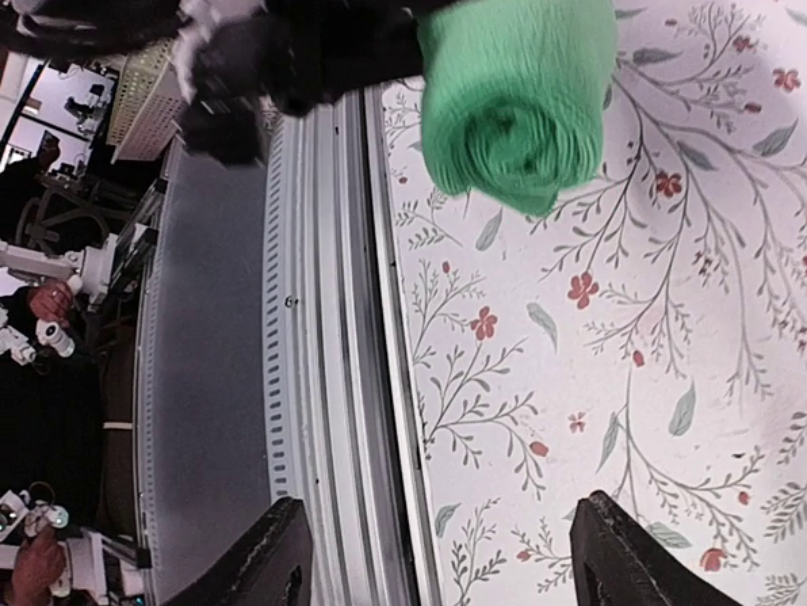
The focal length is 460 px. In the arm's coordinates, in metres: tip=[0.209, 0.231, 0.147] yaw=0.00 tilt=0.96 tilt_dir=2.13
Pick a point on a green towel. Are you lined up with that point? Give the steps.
Green towel: pixel (519, 56)
Going straight down, the gripper lands at: (618, 461)
Error right in the image ≈ 0.024 m (measured parallel to the ground, though from here the point appears left of the landing spot)
Error up in the image ≈ 0.129 m
Image right, in the arm's axes = (cos(yaw), sin(yaw)) = (cos(0.00), sin(0.00)) = (1.000, 0.000)
Image up, in the arm's axes = (-sin(yaw), cos(yaw)) = (0.000, 1.000)
Move = error right · image right + error up · image up = 0.024 · (1.000, 0.000) + 0.129 · (0.000, 1.000) = (0.024, 0.129) m
New position = tip + move = (0.209, 0.231) + (0.024, 0.129) = (0.233, 0.360) m
Distance to move = √(0.024² + 0.129²) = 0.131 m
Lined up (within 0.02 m)? 0.131 ≥ 0.02, so no
